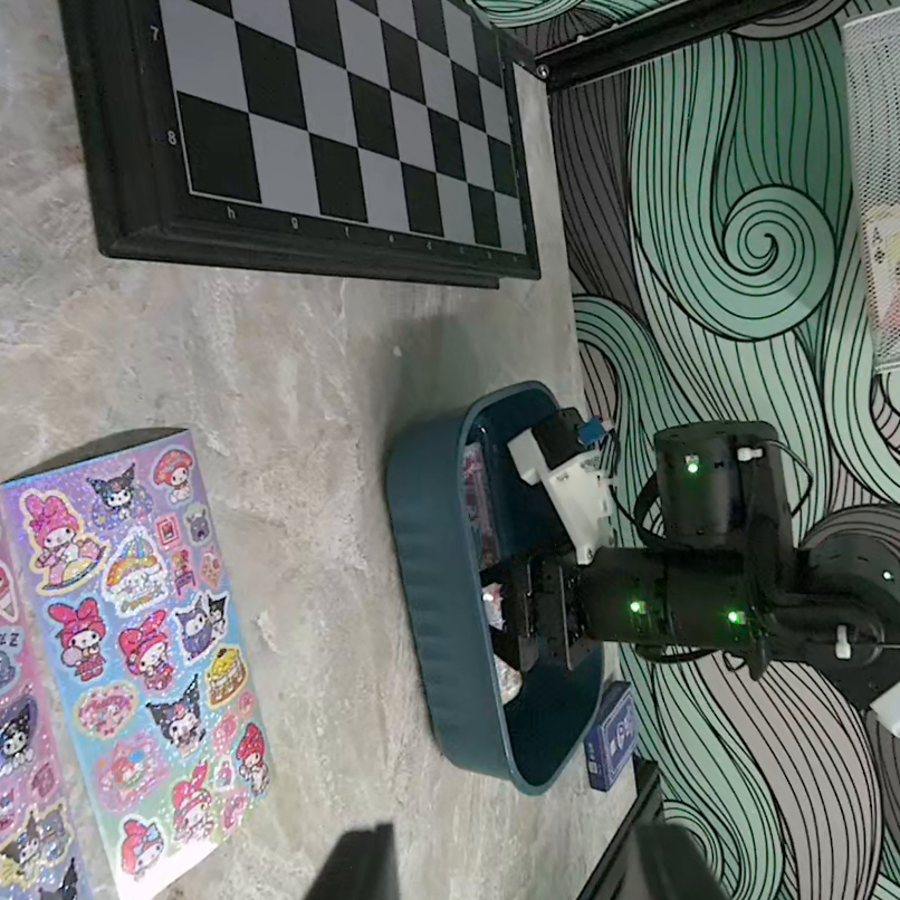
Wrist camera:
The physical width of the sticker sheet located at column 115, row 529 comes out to 80 millimeters.
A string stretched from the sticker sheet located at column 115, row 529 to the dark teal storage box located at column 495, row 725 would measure 243 millimeters.
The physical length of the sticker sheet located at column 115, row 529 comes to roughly 171 millimeters.
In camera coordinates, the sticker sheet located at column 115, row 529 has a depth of 313 millimeters.
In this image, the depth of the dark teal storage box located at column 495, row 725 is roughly 451 millimeters.
